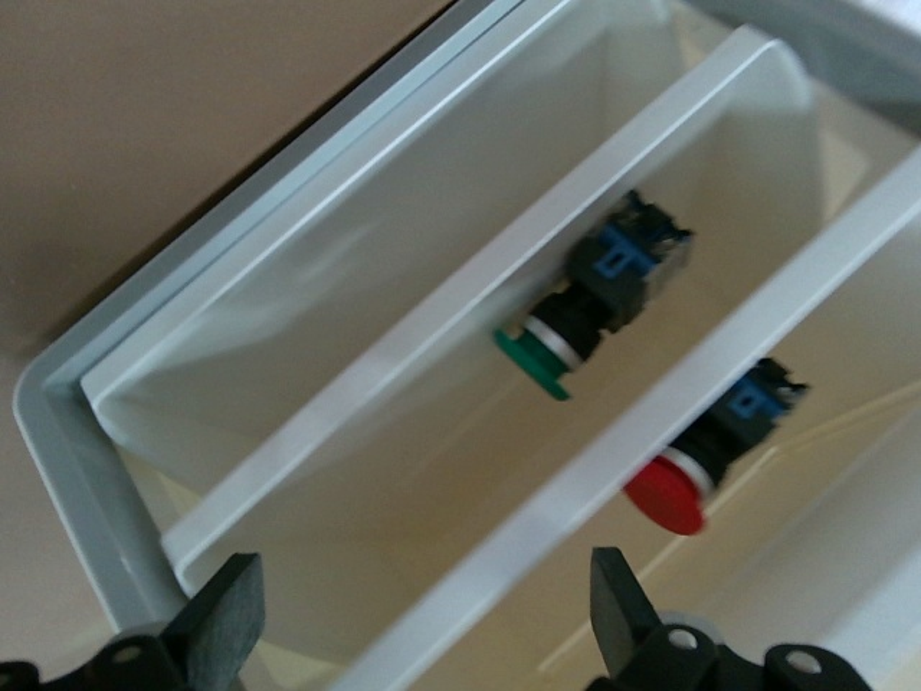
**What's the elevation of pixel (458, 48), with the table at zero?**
1.7 cm

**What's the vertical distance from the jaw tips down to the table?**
14.2 cm

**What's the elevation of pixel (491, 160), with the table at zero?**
3.5 cm

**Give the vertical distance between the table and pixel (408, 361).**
9.4 cm

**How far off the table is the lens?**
16.5 cm

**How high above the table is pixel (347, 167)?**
2.3 cm

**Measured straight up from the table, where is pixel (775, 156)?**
11.0 cm

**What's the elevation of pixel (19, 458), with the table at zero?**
0.0 cm

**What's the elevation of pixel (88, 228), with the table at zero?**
0.0 cm

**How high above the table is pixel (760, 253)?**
12.5 cm

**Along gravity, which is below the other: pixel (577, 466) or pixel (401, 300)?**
pixel (401, 300)

